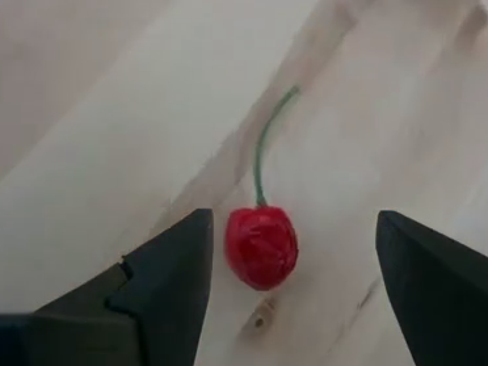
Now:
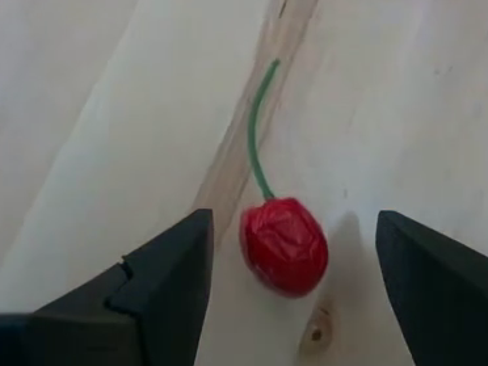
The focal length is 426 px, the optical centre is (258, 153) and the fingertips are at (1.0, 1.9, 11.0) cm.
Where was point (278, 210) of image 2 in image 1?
[268, 218]
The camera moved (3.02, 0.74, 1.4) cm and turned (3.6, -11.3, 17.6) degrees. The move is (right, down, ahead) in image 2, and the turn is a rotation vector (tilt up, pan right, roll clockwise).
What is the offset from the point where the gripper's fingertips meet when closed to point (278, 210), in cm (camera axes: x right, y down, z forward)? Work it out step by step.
Same point in image 1: (268, 218)
Lens distortion: small
Without the rotation = (268, 218) rotated by (-3.6, 11.3, -17.6) degrees = (377, 228)
Shift in x = 377 − 278 = 99 px
Pixels from centre = 377 − 258 = 119 px
Depth = (focal length × move right − pixels from centre × move ahead) ÷ shift = (426 × 3.02 − 119 × 1.4) ÷ 99 = (1286.52 − 166.6) ÷ 99 = 1119.92 ÷ 99 = 11.3 cm
Right of the camera = (x − centre x) × depth ÷ focal length = (278 − 258) × 11.3 ÷ 426 = 0.5 cm
Down from the camera = (y − centre y) × depth ÷ focal length = (210 − 153) × 11.3 ÷ 426 = 1.5 cm
Offset = (right, down, depth) − fingertips = (0.5, 1.5, 11.3) − (1.0, 1.9, 11.0) = (-0.5, -0.4, 0.3) cm
If I closed now, would that point be between the fingertips? yes
